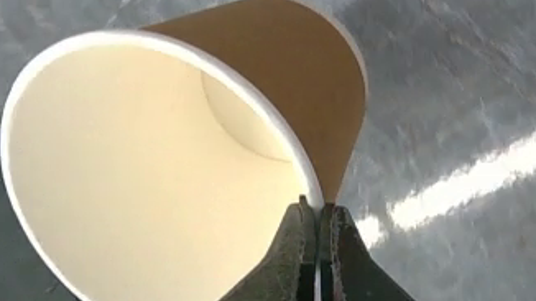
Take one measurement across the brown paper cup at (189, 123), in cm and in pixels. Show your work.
Actual span ~ 10.5 cm
Edge pixels: (40, 254), (316, 12)
Apparent span = sqrt((316 - 40)**2 + (254 - 12)**2) = 367 px
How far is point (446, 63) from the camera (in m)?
0.253
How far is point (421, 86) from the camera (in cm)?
26.0
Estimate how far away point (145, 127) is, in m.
0.202
